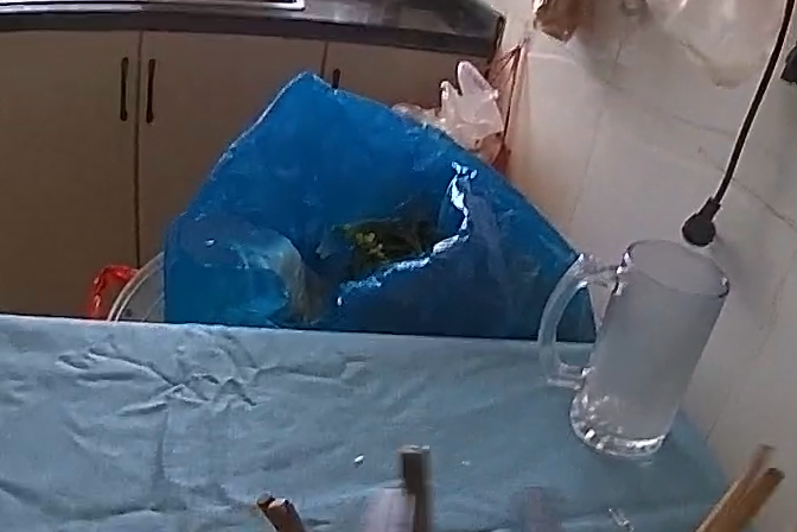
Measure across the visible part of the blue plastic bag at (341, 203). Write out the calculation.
Physical size ≈ 38.7 cm
Edges: (196, 195), (540, 214)
Size in the image = √((540 - 196)² + (214 - 195)²) = 345 px
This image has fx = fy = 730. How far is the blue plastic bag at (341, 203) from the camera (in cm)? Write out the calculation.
Distance from the camera = focal length × physical size / size in the image = 730 × 38.7 / 345 = 81.9 cm
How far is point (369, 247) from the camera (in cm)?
87.4
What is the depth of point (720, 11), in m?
0.63
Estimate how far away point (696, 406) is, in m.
0.78
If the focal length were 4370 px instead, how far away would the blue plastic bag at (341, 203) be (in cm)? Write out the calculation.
Distance from the camera = focal length × physical size / size in the image = 4370 × 38.7 / 345 = 490.2 cm
